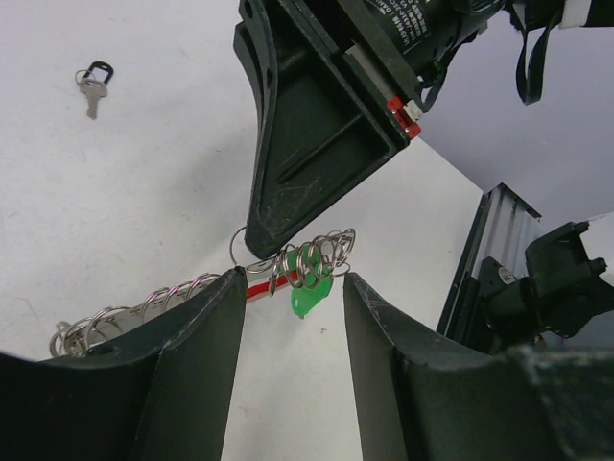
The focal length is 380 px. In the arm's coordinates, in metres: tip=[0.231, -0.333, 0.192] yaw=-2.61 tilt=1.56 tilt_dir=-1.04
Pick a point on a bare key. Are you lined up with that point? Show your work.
Bare key: pixel (94, 90)
Where the gripper would land if lowered vertically: (193, 393)
Error right in the image: about -0.159 m
Error up in the image: about 0.271 m
Image right, in the arm's axes = (cos(yaw), sin(yaw)) = (cos(-2.61), sin(-2.61)) = (-0.862, -0.507)
Image up, in the arm's axes = (-sin(yaw), cos(yaw)) = (0.507, -0.862)
Move = error right * image right + error up * image up = -0.159 * (-0.862, -0.507) + 0.271 * (0.507, -0.862) = (0.274, -0.153) m
Target = tip + move = (0.231, -0.333) + (0.274, -0.153) = (0.505, -0.486) m
Distance to move = sqrt(0.274^2 + (-0.153)^2) = 0.314 m
Lined up (within 0.02 m)? 0.314 >= 0.02, so no
